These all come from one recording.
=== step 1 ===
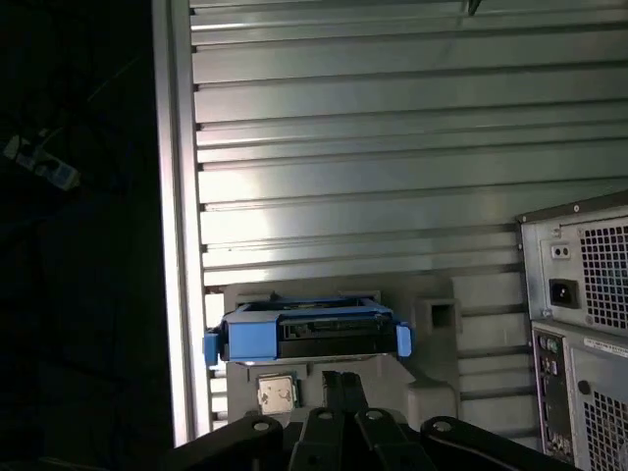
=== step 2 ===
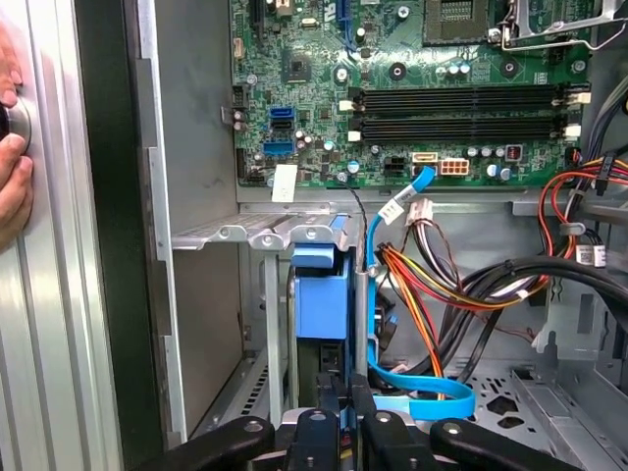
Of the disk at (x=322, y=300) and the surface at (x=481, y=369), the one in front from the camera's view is the disk at (x=322, y=300).
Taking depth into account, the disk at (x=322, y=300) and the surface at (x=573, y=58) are 24.4 cm apart.
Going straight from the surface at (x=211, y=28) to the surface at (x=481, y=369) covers 32.5 cm.
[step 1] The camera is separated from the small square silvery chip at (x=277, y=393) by 34.5 cm.
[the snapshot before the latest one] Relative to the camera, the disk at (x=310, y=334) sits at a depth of 21.6 cm.
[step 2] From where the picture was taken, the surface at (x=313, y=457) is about 8.6 cm away.
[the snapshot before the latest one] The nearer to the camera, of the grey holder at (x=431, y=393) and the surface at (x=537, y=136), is the grey holder at (x=431, y=393).
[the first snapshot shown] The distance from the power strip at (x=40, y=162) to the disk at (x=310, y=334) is 128.7 cm.
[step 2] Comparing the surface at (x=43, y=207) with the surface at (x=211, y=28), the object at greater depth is the surface at (x=43, y=207).
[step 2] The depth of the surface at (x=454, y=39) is 26.3 cm.
